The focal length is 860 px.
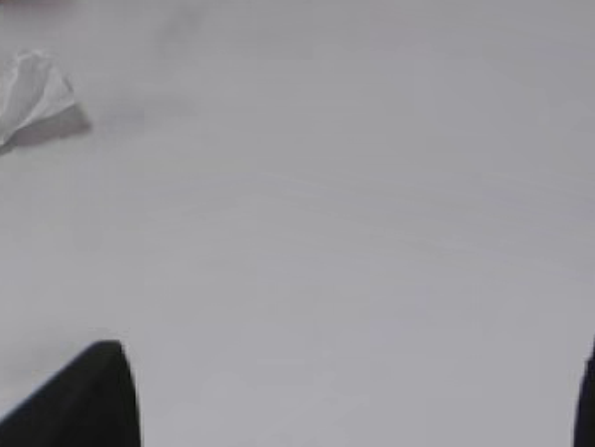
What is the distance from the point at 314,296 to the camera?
0.407m

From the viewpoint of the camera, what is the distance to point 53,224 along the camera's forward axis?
1.425ft

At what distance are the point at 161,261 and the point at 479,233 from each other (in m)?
0.157

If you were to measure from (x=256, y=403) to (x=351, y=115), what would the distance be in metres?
0.181

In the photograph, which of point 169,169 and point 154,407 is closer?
point 154,407

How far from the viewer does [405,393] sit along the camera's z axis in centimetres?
37.4

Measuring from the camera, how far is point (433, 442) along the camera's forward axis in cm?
36.0

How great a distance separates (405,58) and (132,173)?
173 mm

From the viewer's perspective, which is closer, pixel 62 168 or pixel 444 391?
pixel 444 391

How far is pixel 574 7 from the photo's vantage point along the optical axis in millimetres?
538

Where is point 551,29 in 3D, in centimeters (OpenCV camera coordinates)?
(15.8, -12.1, 52.5)

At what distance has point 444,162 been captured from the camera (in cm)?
45.8

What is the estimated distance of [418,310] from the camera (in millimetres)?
401

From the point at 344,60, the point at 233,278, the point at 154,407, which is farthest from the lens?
the point at 344,60

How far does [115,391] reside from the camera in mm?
110

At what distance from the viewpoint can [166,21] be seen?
20.79 inches

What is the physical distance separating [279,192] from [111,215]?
3.27 inches

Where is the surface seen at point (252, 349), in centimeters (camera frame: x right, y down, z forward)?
(-2.0, 5.6, 38.9)

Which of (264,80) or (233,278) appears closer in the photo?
(233,278)

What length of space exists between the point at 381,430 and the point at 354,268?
84 mm

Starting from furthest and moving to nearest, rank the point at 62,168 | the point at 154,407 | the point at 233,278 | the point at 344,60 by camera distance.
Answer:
the point at 344,60, the point at 62,168, the point at 233,278, the point at 154,407

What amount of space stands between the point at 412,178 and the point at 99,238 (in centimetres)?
16.1

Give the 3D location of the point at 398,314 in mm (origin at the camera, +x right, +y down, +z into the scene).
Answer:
(47, 42, 400)
